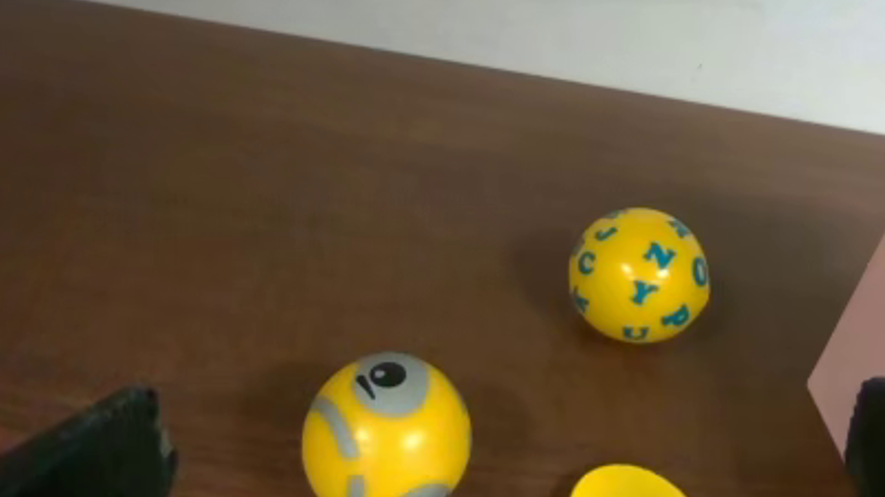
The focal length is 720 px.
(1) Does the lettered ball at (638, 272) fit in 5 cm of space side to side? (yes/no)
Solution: no
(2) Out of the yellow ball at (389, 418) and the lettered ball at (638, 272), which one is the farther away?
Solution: The lettered ball is further.
